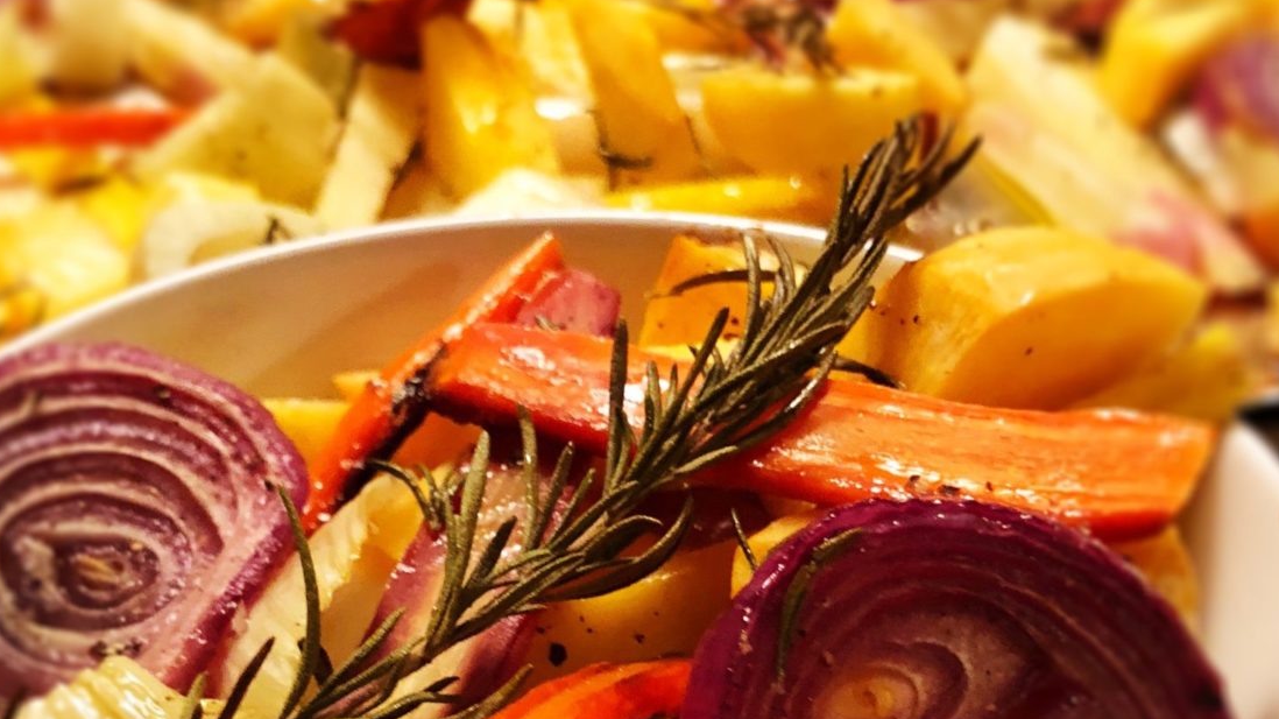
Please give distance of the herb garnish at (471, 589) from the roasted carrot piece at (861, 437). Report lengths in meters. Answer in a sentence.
The roasted carrot piece at (861, 437) lies at a distance from the herb garnish at (471, 589) of about 0.048 m.
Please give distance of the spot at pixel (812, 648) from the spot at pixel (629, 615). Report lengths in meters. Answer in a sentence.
The spot at pixel (629, 615) lies at a distance from the spot at pixel (812, 648) of about 0.029 m.
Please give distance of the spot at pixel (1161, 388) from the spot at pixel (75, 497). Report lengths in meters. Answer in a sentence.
The spot at pixel (75, 497) lies at a distance from the spot at pixel (1161, 388) of about 0.141 m.
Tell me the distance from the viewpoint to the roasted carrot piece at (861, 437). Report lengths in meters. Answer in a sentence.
From where the picture was taken, the roasted carrot piece at (861, 437) is about 0.249 m away.
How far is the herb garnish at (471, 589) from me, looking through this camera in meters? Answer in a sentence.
The distance between the camera and the herb garnish at (471, 589) comes out to 0.236 m.
